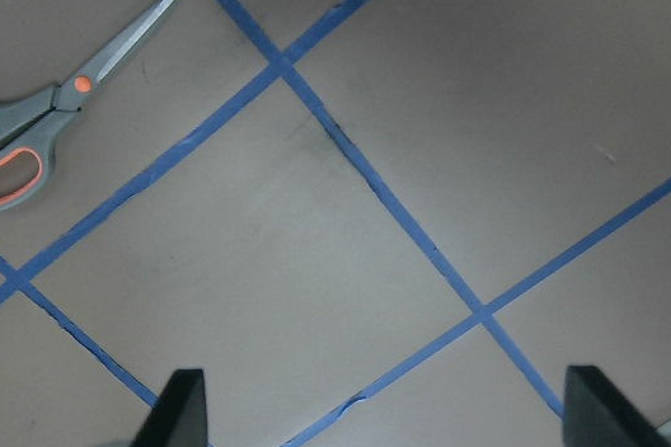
- whats the distance to the scissors from the gripper fingers
[inches]
- 12.0 in away.
